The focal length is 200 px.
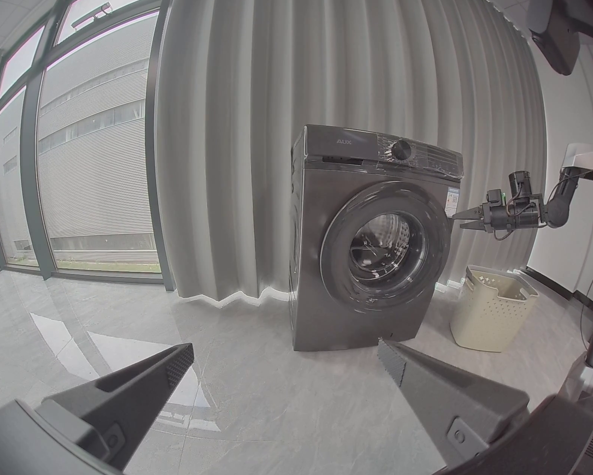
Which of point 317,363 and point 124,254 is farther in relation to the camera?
point 124,254

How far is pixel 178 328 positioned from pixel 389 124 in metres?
1.539

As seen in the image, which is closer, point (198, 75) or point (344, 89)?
point (198, 75)

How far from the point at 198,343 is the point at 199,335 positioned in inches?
1.88

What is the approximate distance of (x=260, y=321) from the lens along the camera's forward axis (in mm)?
928

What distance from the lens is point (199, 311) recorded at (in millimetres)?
952

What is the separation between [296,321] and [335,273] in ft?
0.809

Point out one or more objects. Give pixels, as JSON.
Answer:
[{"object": "grey slatted building wall", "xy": [97, 184]}]

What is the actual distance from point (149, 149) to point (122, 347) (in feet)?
3.298

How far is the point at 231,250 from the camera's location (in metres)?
1.016

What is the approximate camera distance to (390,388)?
0.576 meters

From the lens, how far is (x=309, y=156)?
0.516 meters

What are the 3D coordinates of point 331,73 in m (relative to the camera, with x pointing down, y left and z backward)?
(-0.813, -0.188, -0.801)

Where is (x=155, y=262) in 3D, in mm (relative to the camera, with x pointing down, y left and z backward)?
(179, 1039, -1231)

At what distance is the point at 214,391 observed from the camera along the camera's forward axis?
536mm

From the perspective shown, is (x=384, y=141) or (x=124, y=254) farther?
(x=124, y=254)

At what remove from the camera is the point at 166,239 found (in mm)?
905

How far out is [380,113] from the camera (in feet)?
2.992
